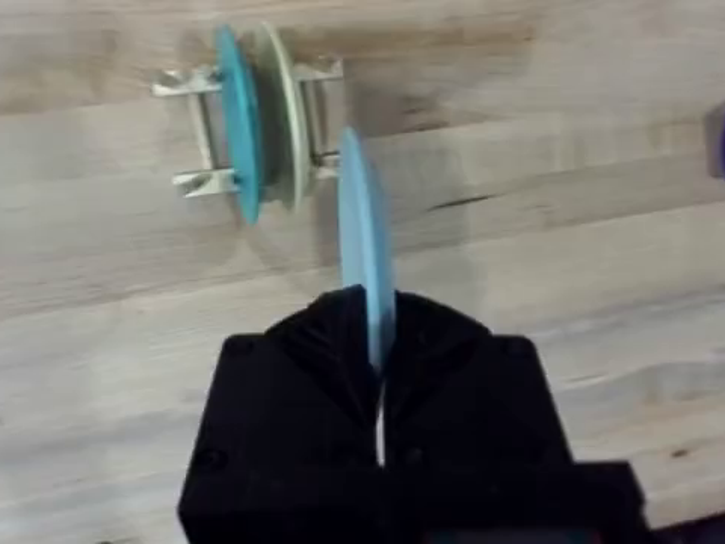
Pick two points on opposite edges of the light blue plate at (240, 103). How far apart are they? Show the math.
Real span ≈ 10.2 cm
Edge pixels: (232, 34), (252, 222)
Span in the image = √((252 - 232)² + (222 - 34)²) = 189 px
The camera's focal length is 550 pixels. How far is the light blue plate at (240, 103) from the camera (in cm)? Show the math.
Distance = focal length × real span / span in the image = 550 × 10.2 / 189 = 29.7 cm
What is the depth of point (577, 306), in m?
0.469
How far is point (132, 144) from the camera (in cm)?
38.0
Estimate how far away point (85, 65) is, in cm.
36.5
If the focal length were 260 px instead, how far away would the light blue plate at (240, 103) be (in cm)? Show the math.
Distance = focal length × real span / span in the image = 260 × 10.2 / 189 = 14.0 cm
